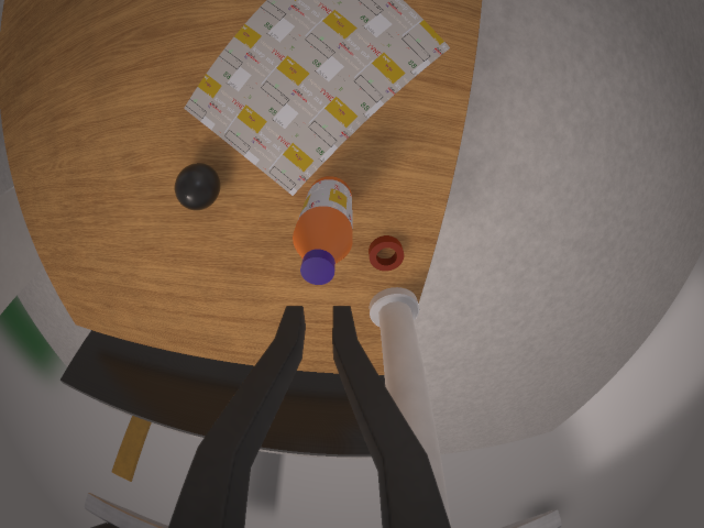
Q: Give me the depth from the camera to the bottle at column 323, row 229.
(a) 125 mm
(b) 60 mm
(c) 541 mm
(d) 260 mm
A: d
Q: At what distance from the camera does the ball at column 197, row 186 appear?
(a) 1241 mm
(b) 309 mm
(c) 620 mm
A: b
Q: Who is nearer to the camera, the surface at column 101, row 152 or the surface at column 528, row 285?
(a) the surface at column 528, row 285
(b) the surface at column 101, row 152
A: b
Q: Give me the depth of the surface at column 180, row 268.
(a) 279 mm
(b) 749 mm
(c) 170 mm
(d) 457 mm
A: d
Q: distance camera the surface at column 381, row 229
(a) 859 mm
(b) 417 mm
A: b
